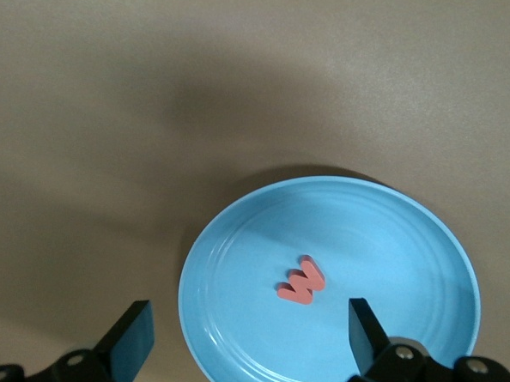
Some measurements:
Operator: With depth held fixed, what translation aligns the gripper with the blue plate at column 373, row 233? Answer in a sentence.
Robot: You'd go 3.1 inches right and 0.8 inches up.
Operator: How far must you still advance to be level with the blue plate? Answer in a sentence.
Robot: I'd say 2.2 inches.
